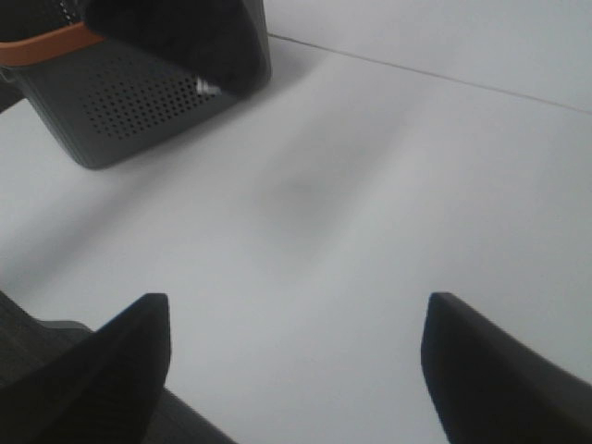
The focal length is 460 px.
(1) Which one is closer up, the grey basket at (130, 103) or pixel (289, 235)?
Solution: pixel (289, 235)
(2) How far does pixel (38, 13) lie from the point of view of this shot?
Solution: 28.4 inches
(3) Depth reading at pixel (77, 302)?
Solution: 20.0 inches
(4) Between pixel (333, 341) and pixel (105, 207), which is nearer the lens?
Solution: pixel (333, 341)
(5) What's the depth to pixel (305, 363)?
Solution: 16.8 inches
